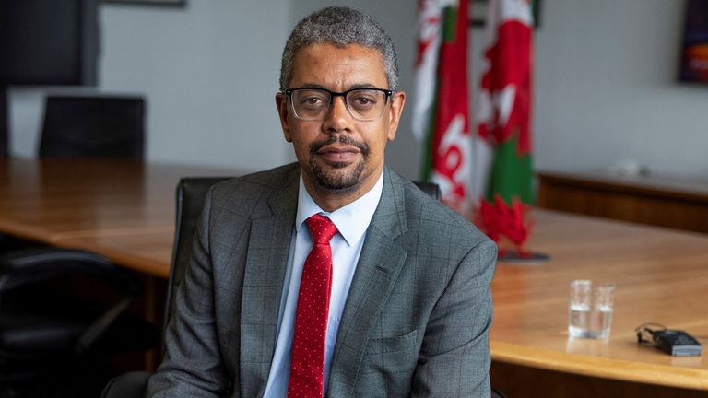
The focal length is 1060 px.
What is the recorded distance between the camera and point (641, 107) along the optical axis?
20.0 feet

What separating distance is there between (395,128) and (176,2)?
20.6 ft

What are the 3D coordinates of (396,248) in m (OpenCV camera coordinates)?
(0.07, 0.08, 1.83)

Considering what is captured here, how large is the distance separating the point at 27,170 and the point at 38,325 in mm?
2035

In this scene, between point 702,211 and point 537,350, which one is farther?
point 702,211

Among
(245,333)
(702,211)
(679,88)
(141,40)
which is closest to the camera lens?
(245,333)

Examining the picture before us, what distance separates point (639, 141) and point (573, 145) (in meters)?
0.51

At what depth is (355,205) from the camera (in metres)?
1.86

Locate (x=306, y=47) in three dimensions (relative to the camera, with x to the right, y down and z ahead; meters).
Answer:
(-0.08, -0.25, 1.75)

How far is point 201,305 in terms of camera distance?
6.30ft

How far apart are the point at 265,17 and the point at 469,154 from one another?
3.31 meters

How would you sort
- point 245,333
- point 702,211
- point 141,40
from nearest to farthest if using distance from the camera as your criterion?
point 245,333 < point 702,211 < point 141,40

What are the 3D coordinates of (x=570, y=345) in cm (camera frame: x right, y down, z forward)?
(41, 28, 202)

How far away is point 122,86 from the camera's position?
7609 mm

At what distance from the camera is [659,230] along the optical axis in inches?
141

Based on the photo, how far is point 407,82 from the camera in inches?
298

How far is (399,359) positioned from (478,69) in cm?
539

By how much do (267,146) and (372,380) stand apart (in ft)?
22.8

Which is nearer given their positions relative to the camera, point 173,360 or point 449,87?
point 173,360

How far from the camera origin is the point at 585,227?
362 centimetres

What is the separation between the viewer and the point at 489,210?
298 centimetres

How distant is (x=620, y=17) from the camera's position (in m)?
6.20

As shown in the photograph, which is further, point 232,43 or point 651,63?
point 232,43
